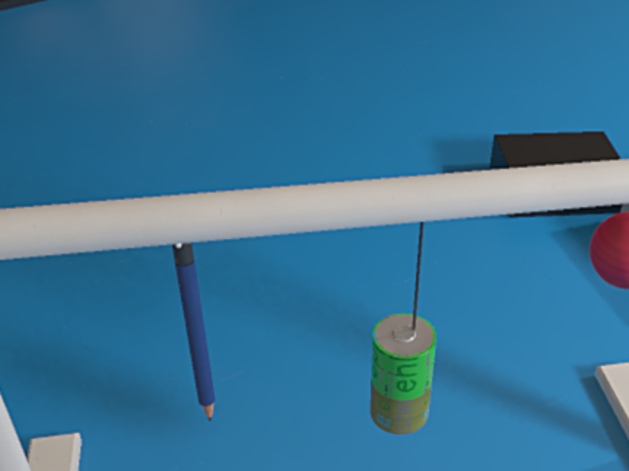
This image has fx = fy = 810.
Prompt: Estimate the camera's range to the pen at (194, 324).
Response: around 39.1 centimetres

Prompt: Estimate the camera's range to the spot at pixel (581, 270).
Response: around 67.9 centimetres

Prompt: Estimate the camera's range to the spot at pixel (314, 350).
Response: around 61.3 centimetres

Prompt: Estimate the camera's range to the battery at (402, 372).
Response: around 40.6 centimetres

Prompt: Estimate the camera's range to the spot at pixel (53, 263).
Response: around 70.3 centimetres

